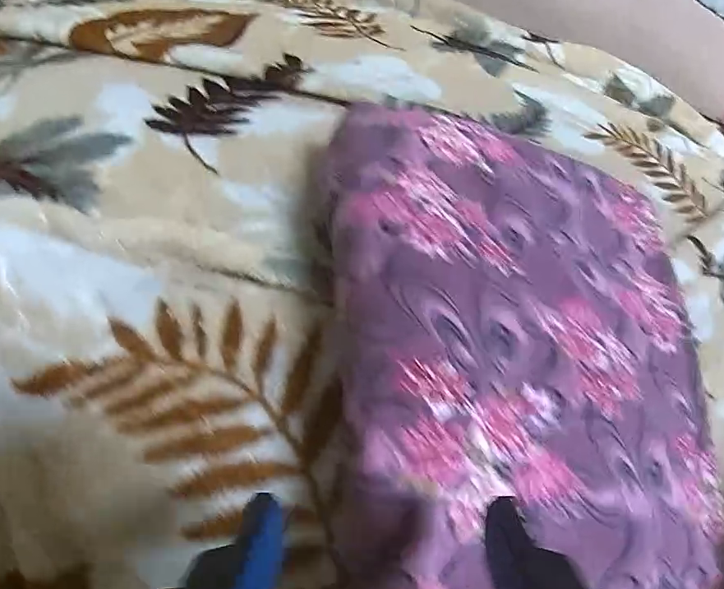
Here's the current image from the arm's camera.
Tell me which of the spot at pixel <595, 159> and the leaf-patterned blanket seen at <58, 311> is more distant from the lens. the spot at pixel <595, 159>
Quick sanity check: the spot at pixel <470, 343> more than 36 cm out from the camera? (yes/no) no
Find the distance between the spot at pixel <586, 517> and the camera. 16.4 cm
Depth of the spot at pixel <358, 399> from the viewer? 16.7 cm
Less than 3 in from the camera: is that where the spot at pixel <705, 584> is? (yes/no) no
